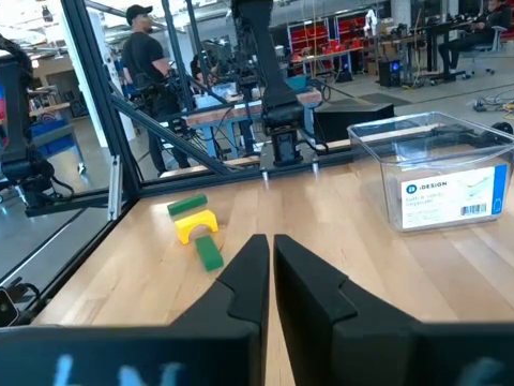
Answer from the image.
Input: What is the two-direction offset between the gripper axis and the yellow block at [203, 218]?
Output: Left 2.8 in, down 6.9 in
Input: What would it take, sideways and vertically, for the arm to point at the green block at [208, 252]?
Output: Left 2.3 in, down 7.5 in
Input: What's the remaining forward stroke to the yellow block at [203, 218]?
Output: Approx. 15.6 in
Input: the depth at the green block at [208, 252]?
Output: Approx. 18.7 in
